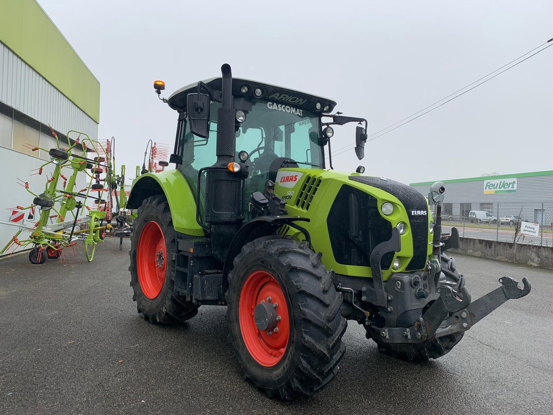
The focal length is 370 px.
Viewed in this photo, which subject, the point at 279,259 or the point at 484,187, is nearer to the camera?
the point at 279,259

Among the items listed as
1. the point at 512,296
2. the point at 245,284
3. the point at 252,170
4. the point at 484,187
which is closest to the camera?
the point at 512,296

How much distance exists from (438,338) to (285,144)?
2270 millimetres

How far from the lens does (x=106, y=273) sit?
24.3 ft

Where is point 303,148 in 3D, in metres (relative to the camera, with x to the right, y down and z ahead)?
(0.29, -0.63, 3.97)

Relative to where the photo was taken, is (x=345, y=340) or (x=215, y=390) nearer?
(x=215, y=390)

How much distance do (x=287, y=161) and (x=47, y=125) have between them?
12327 mm

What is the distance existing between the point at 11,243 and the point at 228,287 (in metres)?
8.68

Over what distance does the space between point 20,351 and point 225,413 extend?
2.15 meters

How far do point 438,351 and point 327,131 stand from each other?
7.92ft

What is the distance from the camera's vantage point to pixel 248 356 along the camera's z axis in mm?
2830

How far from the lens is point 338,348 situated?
7.94 feet

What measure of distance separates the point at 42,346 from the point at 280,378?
2.43 metres

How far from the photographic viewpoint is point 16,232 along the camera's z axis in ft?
31.2

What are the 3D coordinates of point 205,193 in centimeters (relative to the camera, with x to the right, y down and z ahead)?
(-66, -13, 344)

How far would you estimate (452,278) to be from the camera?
3189 mm

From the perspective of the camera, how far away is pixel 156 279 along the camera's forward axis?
4.66 metres

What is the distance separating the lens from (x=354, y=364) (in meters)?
3.32

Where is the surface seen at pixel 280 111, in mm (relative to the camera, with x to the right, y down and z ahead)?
(41, -1000, 3850)

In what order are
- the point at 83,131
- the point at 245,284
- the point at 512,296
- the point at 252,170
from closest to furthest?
1. the point at 512,296
2. the point at 245,284
3. the point at 252,170
4. the point at 83,131

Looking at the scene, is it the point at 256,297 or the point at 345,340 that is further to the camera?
the point at 345,340

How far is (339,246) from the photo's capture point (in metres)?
2.91

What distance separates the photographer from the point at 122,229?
11.5 meters
